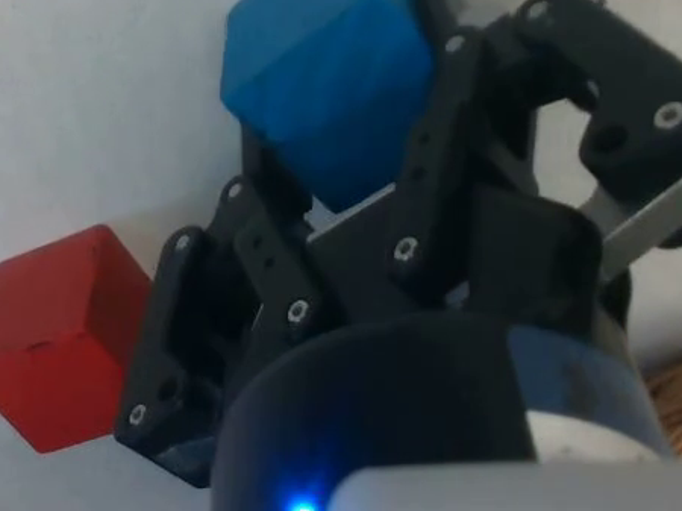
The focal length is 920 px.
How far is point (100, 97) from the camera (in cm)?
28.8
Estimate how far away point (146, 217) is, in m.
0.317
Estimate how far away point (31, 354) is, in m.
0.286
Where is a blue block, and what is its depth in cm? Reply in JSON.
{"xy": [326, 73], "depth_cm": 22.5}
